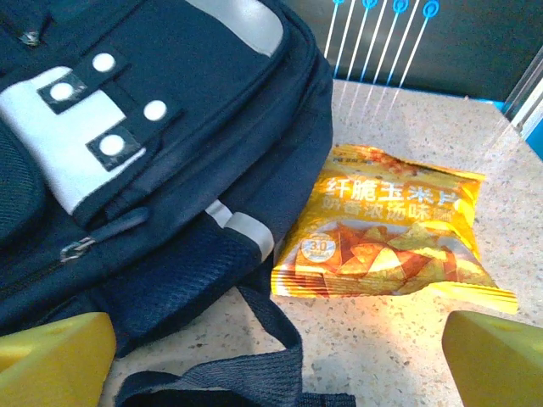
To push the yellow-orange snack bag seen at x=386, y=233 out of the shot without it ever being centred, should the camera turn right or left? Left.
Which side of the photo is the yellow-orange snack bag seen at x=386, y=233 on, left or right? Right.
